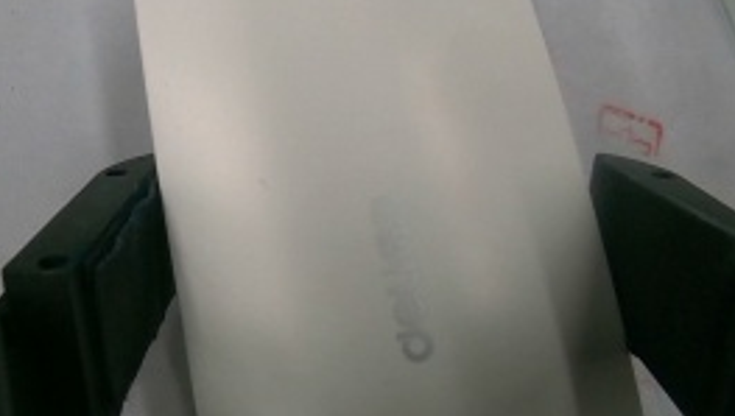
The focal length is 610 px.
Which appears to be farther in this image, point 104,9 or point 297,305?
point 104,9

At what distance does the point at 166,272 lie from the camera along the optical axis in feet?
0.279

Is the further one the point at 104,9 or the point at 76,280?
the point at 104,9

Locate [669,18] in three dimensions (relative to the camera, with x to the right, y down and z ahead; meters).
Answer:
(0.063, -0.040, 0.128)

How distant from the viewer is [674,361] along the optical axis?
7.9 centimetres

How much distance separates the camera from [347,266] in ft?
0.266

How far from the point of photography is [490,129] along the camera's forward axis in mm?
83

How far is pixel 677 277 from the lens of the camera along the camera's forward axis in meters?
0.078

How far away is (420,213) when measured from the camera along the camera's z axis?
8.2 cm

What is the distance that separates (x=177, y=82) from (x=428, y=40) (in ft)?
0.115

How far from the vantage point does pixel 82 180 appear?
110 millimetres

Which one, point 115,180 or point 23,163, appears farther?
point 23,163

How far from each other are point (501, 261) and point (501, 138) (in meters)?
0.017

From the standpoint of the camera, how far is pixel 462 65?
8.3cm

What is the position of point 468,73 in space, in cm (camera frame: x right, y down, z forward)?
(1.4, -1.8, 8.3)

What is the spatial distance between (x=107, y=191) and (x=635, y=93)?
0.336ft

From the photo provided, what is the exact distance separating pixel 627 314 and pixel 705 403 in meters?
0.015

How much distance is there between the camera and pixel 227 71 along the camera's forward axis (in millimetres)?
81

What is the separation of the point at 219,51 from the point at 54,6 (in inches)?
2.12

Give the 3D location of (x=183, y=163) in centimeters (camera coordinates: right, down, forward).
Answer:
(-2.5, -0.6, 8.1)
